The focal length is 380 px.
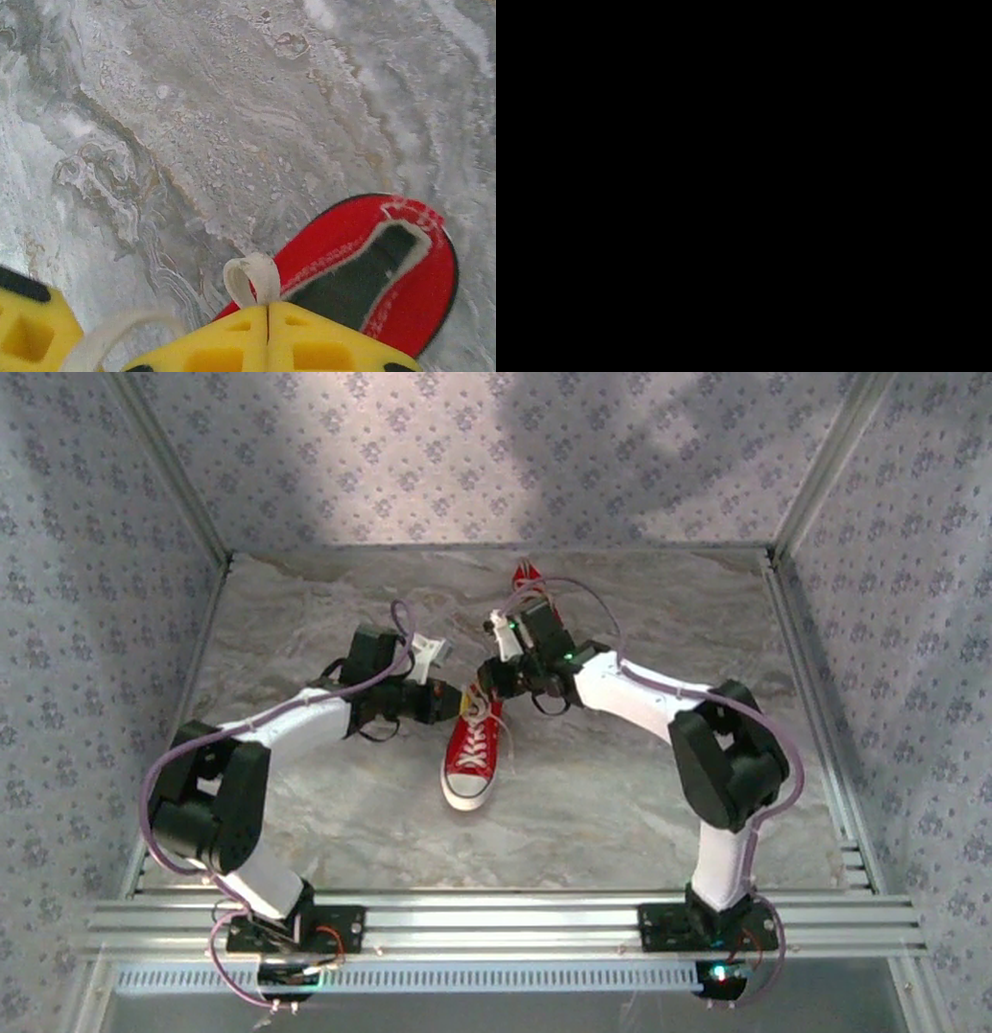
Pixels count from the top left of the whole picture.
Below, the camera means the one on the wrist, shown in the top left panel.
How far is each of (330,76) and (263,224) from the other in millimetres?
89

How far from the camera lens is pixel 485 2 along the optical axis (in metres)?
0.175

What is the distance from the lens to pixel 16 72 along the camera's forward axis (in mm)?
343

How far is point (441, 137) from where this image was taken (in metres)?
0.172

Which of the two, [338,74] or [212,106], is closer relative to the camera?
[338,74]

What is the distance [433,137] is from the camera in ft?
0.572

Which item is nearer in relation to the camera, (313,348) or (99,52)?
(313,348)

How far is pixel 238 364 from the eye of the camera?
72 millimetres

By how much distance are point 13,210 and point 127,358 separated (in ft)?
0.527

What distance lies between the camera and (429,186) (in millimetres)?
171

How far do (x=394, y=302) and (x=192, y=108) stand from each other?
0.574 ft

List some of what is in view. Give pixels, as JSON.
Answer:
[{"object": "loose lace strand", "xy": [100, 344]}]

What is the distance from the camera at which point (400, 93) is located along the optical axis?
0.608 ft

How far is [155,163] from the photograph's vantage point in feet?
0.812

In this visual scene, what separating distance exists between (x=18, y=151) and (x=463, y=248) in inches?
13.02

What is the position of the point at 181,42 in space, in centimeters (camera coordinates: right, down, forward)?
(-4.6, -10.0, 26.0)

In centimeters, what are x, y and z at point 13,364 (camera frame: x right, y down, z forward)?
(-5.6, 4.3, 9.2)

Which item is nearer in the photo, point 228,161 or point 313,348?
point 313,348
